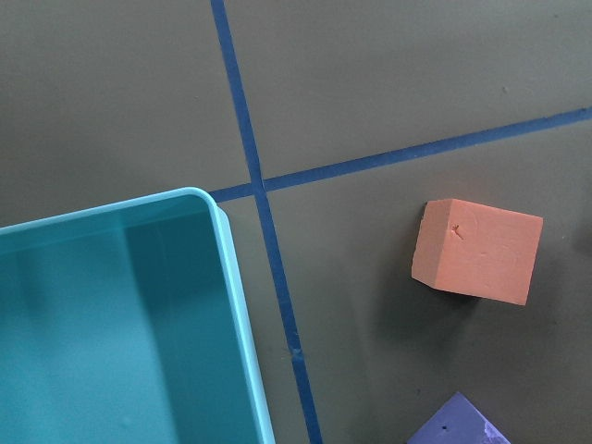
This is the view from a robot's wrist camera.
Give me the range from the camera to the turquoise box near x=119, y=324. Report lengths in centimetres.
The z-distance from the camera to the turquoise box near x=119, y=324 is 33.7 cm.
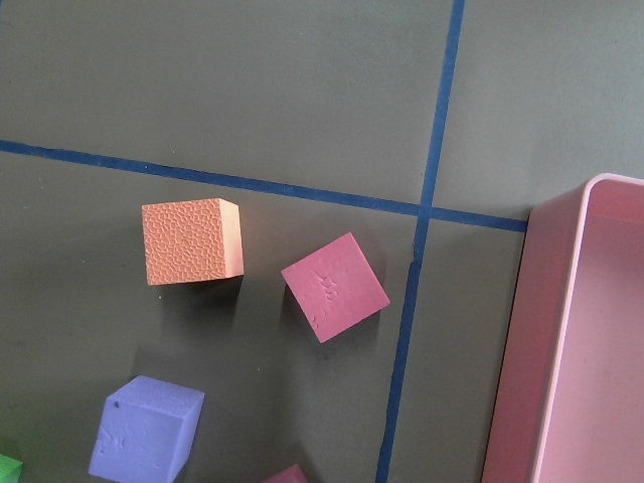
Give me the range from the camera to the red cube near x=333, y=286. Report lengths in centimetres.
The z-distance from the camera to the red cube near x=333, y=286 is 34.0 cm.
